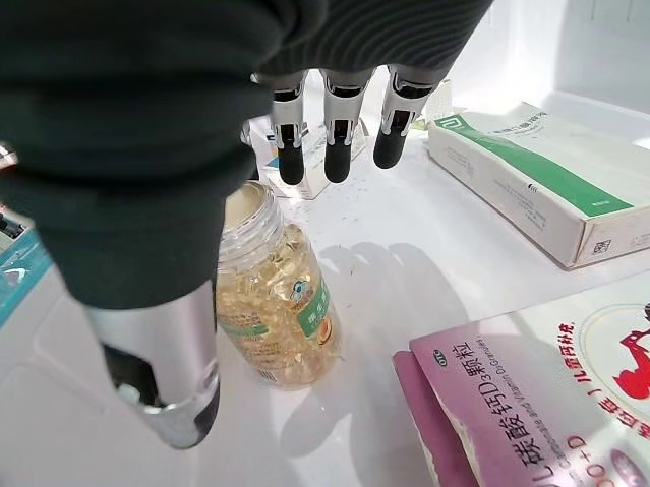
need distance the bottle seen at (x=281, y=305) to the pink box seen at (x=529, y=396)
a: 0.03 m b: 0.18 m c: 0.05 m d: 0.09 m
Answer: d
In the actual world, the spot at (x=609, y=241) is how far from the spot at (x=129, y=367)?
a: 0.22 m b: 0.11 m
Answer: a
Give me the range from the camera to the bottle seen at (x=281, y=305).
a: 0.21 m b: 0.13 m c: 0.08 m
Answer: b
